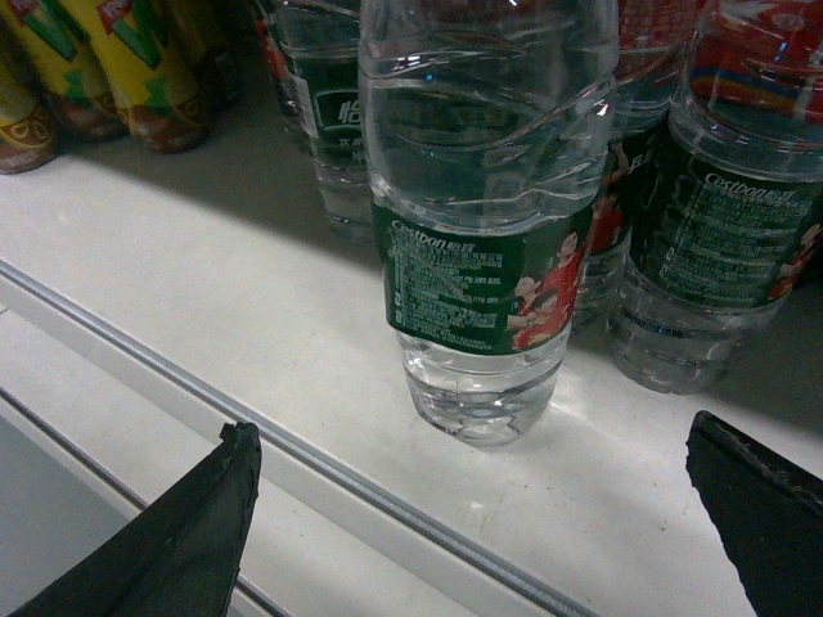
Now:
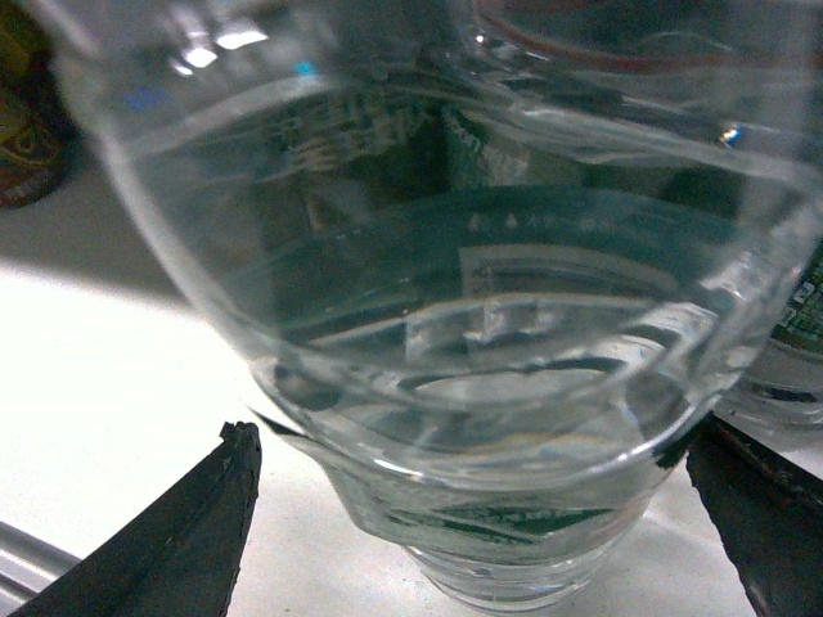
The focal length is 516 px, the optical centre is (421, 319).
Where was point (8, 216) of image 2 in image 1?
[164, 159]
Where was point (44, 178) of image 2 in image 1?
[195, 136]
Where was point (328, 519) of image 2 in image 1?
[360, 381]
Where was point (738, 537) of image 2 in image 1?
on the gripper
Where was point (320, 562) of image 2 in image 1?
[350, 404]
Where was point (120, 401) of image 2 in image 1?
[229, 290]
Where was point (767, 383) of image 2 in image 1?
[663, 329]
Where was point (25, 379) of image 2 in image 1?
[165, 266]
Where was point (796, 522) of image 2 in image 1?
on the gripper
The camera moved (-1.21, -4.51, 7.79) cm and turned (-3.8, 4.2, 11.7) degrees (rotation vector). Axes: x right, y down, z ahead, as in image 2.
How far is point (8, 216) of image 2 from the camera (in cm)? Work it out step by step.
In image 1: (164, 159)
Lens distortion: small
Without the rotation = (164, 159) rotated by (3.8, -4.2, -11.7) degrees = (76, 177)
Shift in x = 76 - 8 = 68 px
Pixels from centre = 76 - 421 = -345 px
Depth = (focal length × move right - pixels from centre × move ahead) / shift = (516 × (-1.21) - (-345) × 7.79) / 68 = (-624.36 - (-2687.55)) / 68 = 2063.19 / 68 = 30.3 cm
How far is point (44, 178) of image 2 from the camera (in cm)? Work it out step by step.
In image 1: (195, 136)
Lens distortion: small
Without the rotation = (195, 136) rotated by (3.8, -4.2, -11.7) degrees = (104, 146)
Shift in x = 104 - 44 = 60 px
Pixels from centre = 104 - 421 = -317 px
Depth = (focal length × move right - pixels from centre × move ahead) / shift = (516 × (-1.21) - (-317) × 7.79) / 60 = (-624.36 - (-2469.43)) / 60 = 1845.07 / 60 = 30.8 cm
